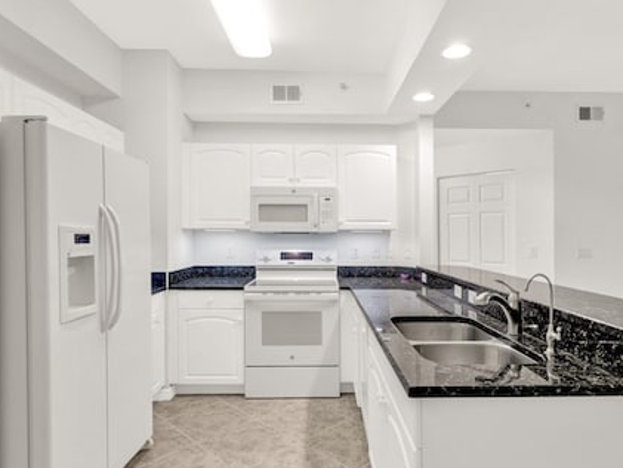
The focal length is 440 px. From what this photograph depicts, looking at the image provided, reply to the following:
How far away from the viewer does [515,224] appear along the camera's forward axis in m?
4.39

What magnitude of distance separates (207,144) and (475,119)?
2533 millimetres

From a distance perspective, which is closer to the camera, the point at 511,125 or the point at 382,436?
the point at 382,436

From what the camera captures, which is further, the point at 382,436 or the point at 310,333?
the point at 310,333

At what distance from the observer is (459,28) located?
230 cm

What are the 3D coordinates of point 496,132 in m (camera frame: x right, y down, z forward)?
(1.86, -1.01, 4.38)

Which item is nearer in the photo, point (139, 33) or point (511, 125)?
point (139, 33)

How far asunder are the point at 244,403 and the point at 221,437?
0.59 metres

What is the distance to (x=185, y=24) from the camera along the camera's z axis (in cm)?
316

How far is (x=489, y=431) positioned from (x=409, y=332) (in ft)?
3.32

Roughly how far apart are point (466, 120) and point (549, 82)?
787 mm

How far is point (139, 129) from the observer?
11.8ft

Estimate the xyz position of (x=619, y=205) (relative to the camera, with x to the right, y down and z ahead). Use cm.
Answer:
(306, -28, 425)

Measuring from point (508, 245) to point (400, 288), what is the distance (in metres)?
1.62

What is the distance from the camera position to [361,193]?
390cm

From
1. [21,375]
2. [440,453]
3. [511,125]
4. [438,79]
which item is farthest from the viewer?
[511,125]

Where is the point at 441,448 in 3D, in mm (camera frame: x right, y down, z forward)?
(359, 587, 1181)

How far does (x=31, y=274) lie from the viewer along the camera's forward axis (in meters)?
1.75

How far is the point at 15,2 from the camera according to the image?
241 centimetres

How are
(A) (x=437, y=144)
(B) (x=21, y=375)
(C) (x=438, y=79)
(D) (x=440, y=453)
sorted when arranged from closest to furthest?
1. (D) (x=440, y=453)
2. (B) (x=21, y=375)
3. (C) (x=438, y=79)
4. (A) (x=437, y=144)

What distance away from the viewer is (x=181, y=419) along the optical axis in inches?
122

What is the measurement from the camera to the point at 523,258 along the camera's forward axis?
14.3ft

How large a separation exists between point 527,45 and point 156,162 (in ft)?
9.80
